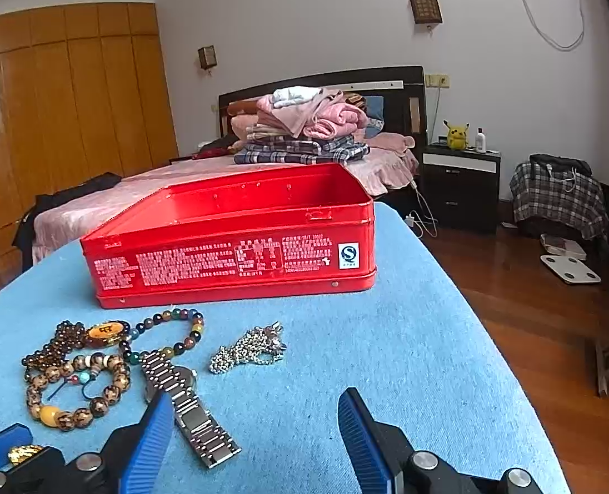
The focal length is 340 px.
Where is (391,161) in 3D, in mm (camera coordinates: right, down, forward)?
(502, -497, 1881)

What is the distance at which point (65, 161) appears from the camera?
8.625 ft

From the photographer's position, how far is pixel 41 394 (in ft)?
0.518

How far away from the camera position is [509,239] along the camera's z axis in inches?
71.17

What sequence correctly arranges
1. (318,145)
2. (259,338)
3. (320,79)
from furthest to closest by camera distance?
(320,79) > (318,145) > (259,338)

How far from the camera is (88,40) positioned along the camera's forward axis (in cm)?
254.8

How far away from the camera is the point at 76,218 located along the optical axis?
1.042 m

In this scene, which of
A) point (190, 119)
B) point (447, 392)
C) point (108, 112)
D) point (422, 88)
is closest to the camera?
point (447, 392)

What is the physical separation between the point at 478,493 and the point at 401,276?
0.750 ft

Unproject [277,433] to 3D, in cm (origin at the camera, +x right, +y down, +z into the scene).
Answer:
(-1.1, 8.5, 14.0)

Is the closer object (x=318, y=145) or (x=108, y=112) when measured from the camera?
(x=318, y=145)

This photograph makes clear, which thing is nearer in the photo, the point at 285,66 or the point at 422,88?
the point at 422,88

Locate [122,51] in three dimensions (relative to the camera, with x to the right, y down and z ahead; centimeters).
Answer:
(-184.2, -226.9, 292.2)

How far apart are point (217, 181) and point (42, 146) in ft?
10.240

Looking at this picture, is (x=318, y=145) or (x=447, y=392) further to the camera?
(x=318, y=145)

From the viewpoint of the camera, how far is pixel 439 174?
6.272 feet

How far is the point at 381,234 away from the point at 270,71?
112.37 inches

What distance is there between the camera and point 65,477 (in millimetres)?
48

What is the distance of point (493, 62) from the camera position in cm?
178.7

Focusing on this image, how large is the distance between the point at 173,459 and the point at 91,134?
3.609 m

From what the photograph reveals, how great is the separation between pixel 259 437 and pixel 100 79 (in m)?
3.832

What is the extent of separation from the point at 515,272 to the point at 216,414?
1.640m

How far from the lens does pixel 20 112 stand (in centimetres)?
214.0
